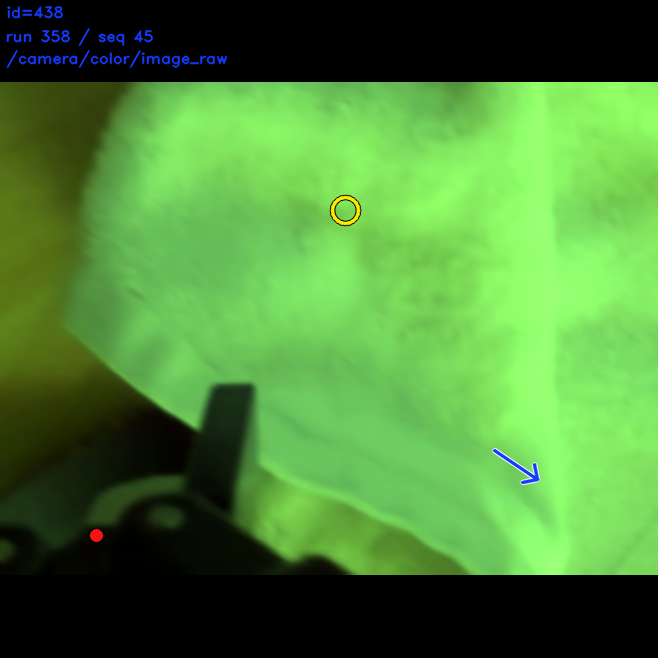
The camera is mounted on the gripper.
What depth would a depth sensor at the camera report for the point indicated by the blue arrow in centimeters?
roughly 22 cm
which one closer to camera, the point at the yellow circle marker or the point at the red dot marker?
the point at the red dot marker
